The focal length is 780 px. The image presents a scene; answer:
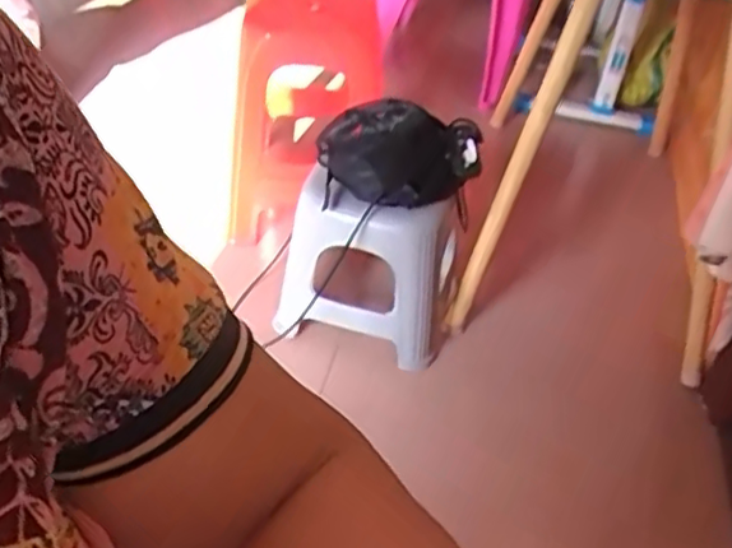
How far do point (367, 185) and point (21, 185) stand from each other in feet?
3.532

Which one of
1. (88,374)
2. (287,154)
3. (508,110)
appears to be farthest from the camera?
(508,110)

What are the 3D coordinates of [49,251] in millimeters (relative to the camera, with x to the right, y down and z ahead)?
(-90, -6, 222)

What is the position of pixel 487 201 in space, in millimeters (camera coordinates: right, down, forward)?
(224, -132, 1440)

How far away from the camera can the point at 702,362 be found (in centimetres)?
144.3

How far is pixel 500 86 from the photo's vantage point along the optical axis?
81.85 inches

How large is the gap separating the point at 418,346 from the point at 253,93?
21.89 inches

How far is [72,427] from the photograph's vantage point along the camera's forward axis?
24.4cm

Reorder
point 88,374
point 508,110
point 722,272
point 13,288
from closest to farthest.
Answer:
point 13,288, point 88,374, point 722,272, point 508,110

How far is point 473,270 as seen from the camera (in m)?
1.509

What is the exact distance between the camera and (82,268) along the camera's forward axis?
232 millimetres

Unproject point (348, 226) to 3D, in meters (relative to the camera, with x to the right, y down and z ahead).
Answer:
(-0.029, -0.080, 1.309)

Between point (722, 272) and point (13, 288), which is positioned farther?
point (722, 272)

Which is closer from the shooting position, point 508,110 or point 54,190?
point 54,190

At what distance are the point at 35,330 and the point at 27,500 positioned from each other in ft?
0.158

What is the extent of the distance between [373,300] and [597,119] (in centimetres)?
118.1

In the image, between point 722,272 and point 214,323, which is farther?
point 722,272

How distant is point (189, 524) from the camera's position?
12.47 inches

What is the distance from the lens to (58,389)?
234mm

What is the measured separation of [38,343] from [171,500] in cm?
11.8

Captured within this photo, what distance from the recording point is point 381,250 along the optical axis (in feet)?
4.340

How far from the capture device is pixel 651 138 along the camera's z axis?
7.472 feet

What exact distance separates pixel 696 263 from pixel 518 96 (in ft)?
3.036
